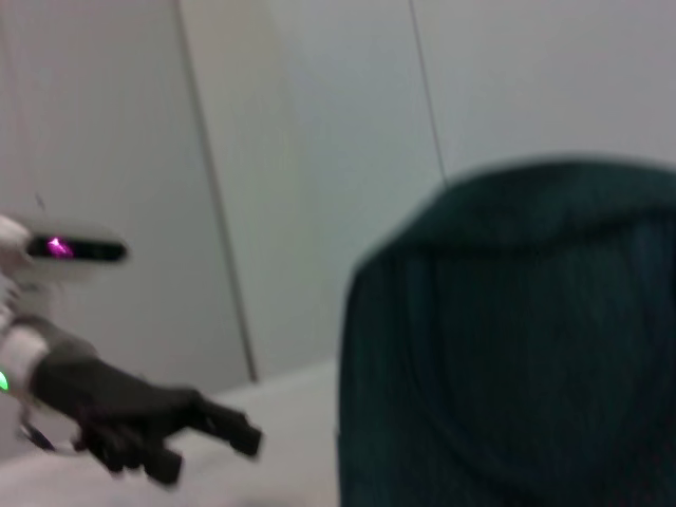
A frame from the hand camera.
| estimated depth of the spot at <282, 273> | 119.6 centimeters. |
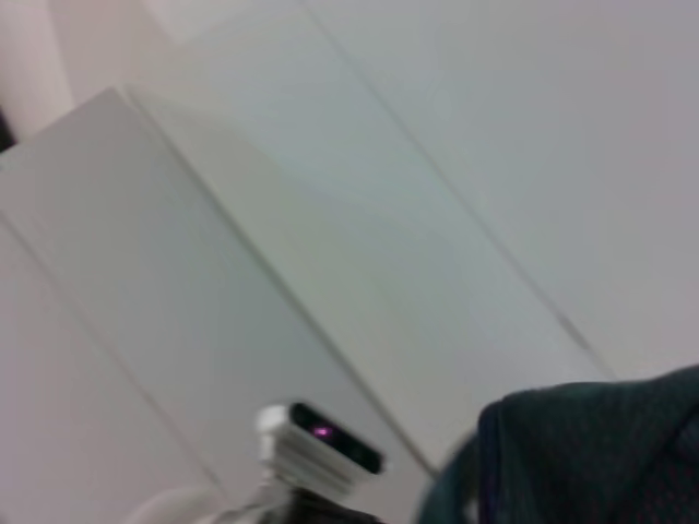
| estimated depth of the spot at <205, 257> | 128.9 centimeters. |
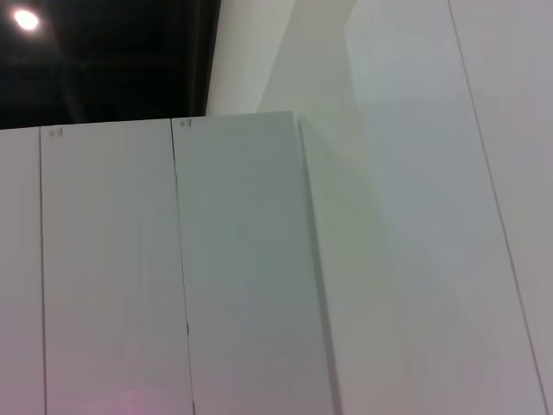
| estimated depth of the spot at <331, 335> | 129.3 centimeters. |
